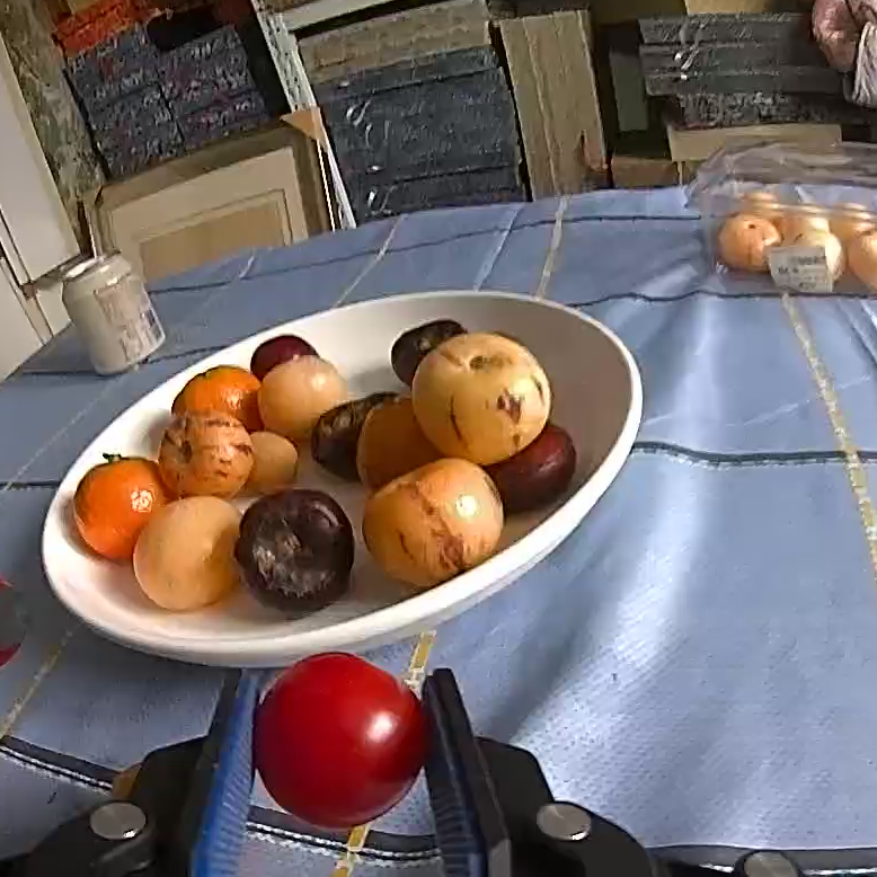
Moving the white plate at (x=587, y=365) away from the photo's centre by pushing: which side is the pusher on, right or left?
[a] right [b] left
b
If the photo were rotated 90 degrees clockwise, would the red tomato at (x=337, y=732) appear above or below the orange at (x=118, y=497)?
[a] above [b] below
b
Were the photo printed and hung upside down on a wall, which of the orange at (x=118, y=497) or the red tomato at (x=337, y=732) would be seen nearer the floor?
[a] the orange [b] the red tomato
a
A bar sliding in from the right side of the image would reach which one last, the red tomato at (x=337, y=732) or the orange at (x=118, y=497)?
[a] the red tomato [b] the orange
b
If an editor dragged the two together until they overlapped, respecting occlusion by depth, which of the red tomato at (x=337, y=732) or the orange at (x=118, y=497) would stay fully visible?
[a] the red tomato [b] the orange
a
